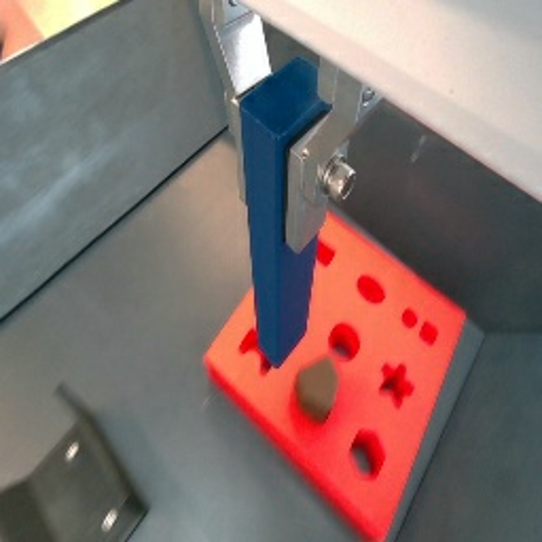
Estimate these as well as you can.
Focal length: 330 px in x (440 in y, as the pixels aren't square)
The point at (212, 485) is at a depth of 37 centimetres.
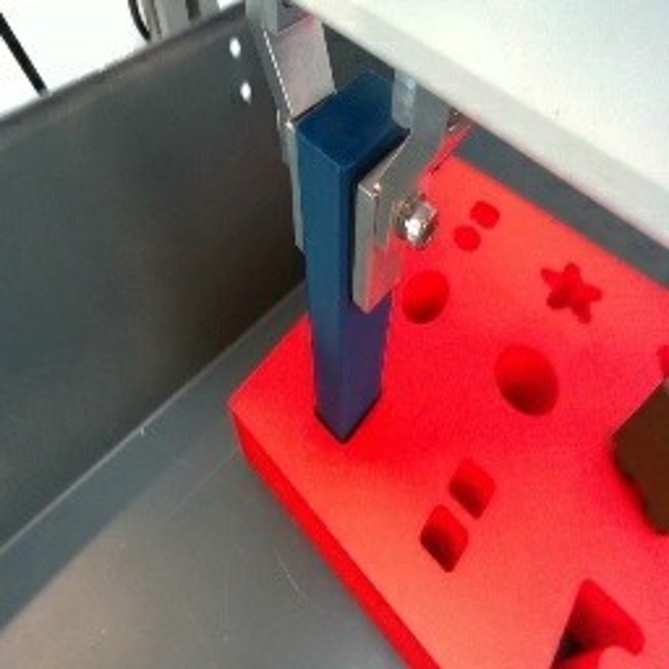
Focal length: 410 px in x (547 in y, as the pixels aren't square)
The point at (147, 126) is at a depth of 22 centimetres.
